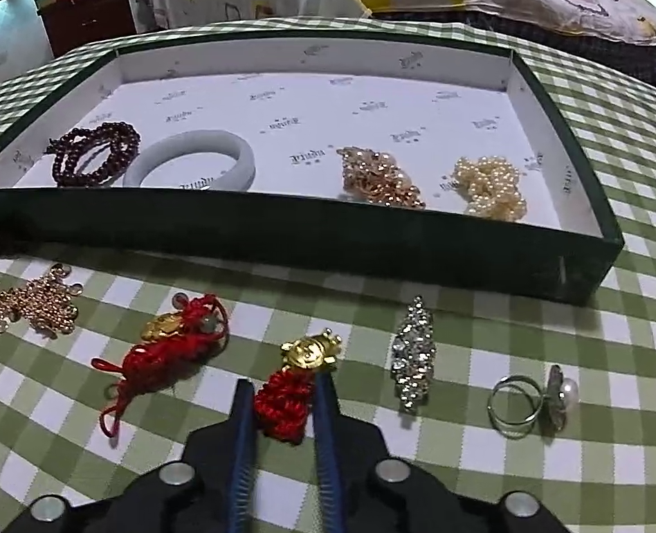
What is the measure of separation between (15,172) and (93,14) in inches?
80.41

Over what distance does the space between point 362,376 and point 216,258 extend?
7.9 centimetres

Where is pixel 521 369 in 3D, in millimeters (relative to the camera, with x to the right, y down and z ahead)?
(69, 35, 135)

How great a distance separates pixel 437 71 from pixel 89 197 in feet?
0.844

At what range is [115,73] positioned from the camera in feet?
1.031

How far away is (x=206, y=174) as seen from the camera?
0.214 metres

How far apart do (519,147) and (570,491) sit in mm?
194

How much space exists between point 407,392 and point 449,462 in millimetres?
26

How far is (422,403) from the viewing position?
127mm

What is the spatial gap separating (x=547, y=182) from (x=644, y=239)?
65 millimetres

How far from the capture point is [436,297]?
0.157 m

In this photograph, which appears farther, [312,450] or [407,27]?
[407,27]

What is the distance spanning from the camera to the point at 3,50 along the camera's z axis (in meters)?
1.671

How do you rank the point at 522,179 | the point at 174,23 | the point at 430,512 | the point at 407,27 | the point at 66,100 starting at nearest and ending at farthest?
the point at 430,512 < the point at 522,179 < the point at 66,100 < the point at 407,27 < the point at 174,23

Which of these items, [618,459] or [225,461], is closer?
[225,461]

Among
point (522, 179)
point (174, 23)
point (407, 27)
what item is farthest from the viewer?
point (174, 23)

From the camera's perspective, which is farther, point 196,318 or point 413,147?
point 413,147

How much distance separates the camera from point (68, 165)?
0.220m

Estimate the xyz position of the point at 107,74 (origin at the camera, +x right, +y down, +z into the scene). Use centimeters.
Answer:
(-18.5, -17.0, 30.4)

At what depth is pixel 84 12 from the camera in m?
1.560

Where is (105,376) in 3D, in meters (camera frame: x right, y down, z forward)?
(-0.079, 0.039, 0.133)

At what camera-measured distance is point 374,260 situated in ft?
0.515

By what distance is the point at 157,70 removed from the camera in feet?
1.047
